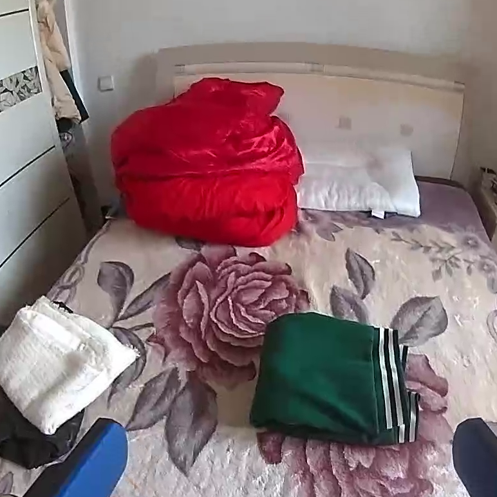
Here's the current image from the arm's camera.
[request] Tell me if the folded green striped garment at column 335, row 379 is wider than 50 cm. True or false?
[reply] false
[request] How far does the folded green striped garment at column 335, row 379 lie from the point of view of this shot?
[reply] around 78.8 cm
